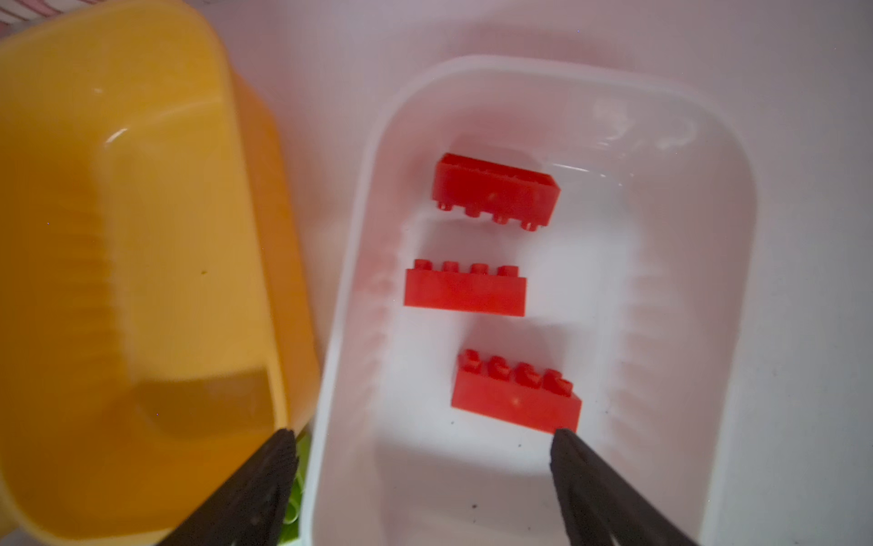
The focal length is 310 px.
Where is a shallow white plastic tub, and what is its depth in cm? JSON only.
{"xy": [423, 472], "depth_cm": 19.3}
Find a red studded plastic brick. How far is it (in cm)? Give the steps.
Location: (519, 396)
Edge pixels: (456, 377), (580, 408)
Size in pixels = √((580 − 456)² + (408 − 377)²) = 128 px
Actual size ≈ 6.4 cm
Distance from the camera = focal length × actual size ÷ size in pixels = 310 × 6.4 ÷ 128 = 15.5 cm
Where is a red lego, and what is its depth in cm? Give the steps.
Location: (483, 186)
Edge pixels: (434, 177), (554, 206)
Size in pixels = √((554 − 434)² + (206 − 177)²) = 123 px
Actual size ≈ 6.3 cm
Distance from the camera = focal length × actual size ÷ size in pixels = 310 × 6.3 ÷ 123 = 15.9 cm
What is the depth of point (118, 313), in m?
0.214
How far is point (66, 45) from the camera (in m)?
0.161
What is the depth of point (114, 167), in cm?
21.9
